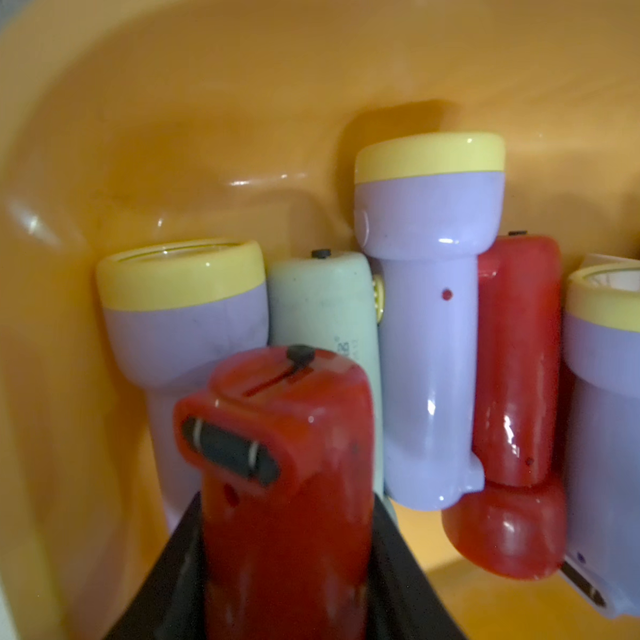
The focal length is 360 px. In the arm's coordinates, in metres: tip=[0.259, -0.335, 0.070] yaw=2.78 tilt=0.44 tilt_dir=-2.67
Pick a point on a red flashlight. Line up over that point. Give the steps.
Red flashlight: at (505, 527)
Spot straight below the gripper: (294, 513)
Offset right in the image ≈ 0.085 m
Offset up in the image ≈ -0.031 m
Image right, in the arm's axes = (cos(yaw), sin(yaw)) = (cos(2.78), sin(2.78)) = (-0.935, 0.354)
Image up, in the arm's axes = (-sin(yaw), cos(yaw)) = (-0.354, -0.935)
Move = offset right · image right + offset up · image up = 0.085 · (-0.935, 0.354) + (-0.031) · (-0.354, -0.935) = (-0.069, 0.059) m
New position = tip + move = (0.259, -0.335) + (-0.069, 0.059) = (0.190, -0.276) m
Length of the move = √((-0.069)² + 0.059²) = 0.091 m
Lined up before moving (within 0.02 m)? 0.091 ≥ 0.02, so no
